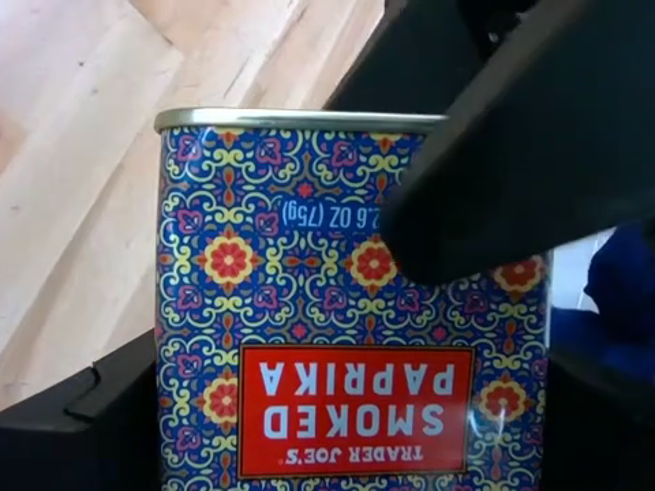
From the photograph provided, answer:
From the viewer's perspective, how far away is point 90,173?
0.23m

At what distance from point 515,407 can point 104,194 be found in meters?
0.23

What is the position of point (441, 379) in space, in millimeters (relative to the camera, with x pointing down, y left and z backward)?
(21, -17, -70)

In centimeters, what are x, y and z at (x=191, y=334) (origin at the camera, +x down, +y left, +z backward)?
(1.3, 2.0, -6.4)

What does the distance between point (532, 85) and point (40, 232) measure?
0.24m

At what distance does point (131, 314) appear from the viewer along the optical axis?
0.26 metres

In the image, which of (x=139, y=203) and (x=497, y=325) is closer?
(x=497, y=325)

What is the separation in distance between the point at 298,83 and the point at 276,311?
30.0 centimetres

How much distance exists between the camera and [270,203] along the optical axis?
63 mm

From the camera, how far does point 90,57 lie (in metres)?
0.23

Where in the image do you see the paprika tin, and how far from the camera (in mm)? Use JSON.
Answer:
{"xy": [347, 307], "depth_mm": 66}

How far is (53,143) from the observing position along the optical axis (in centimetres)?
22.0

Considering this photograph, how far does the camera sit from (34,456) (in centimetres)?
4.4

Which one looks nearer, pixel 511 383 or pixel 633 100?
pixel 633 100

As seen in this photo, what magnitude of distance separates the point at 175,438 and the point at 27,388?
0.692 feet

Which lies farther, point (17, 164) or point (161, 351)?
point (17, 164)

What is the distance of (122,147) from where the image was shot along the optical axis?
0.24 m

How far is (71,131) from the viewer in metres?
0.23
